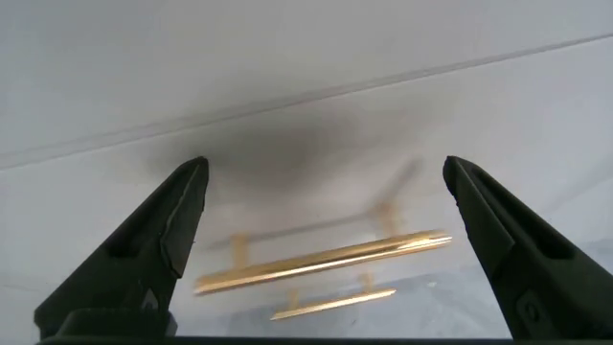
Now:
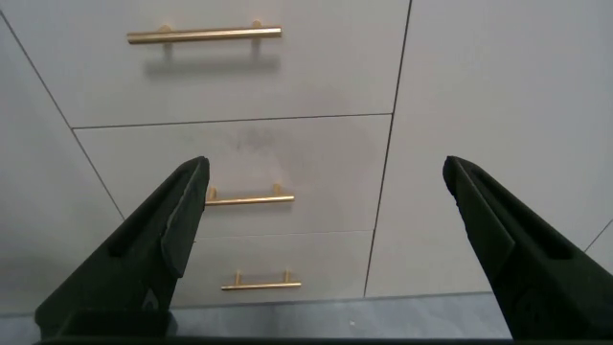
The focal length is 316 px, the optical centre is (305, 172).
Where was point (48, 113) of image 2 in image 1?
out of view
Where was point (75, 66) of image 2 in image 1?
out of view
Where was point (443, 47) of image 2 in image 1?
out of view
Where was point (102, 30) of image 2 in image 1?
out of view
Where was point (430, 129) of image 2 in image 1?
out of view
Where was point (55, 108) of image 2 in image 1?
out of view
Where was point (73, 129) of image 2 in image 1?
out of view
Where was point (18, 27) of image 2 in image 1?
out of view
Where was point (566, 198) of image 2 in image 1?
out of view
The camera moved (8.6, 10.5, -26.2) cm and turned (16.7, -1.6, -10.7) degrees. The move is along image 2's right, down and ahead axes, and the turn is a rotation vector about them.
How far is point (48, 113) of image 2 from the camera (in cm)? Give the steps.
Match in image 1: out of view, so can't triangulate
Estimated depth ≈ 36.3 cm
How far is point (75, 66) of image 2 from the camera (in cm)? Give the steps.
Match in image 1: out of view, so can't triangulate
Estimated depth ≈ 33.0 cm
